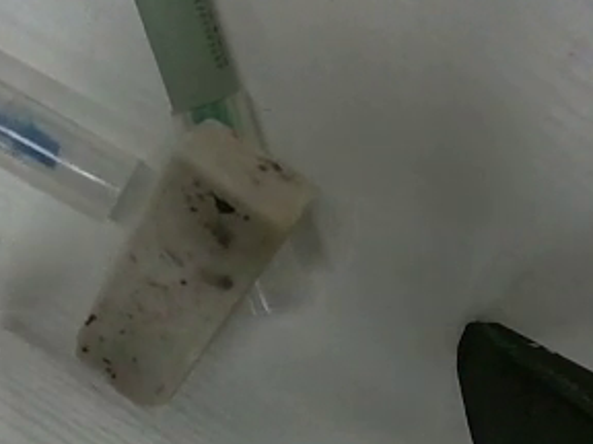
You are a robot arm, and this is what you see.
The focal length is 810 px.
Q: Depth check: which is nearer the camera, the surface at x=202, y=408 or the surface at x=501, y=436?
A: the surface at x=501, y=436
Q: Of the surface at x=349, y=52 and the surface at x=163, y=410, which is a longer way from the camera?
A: the surface at x=163, y=410
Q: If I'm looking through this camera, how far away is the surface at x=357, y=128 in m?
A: 0.136 meters
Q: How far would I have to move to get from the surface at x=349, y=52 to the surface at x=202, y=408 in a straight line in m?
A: 0.075 meters
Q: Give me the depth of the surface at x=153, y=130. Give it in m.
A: 0.137 meters
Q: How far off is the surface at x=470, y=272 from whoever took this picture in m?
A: 0.146 meters
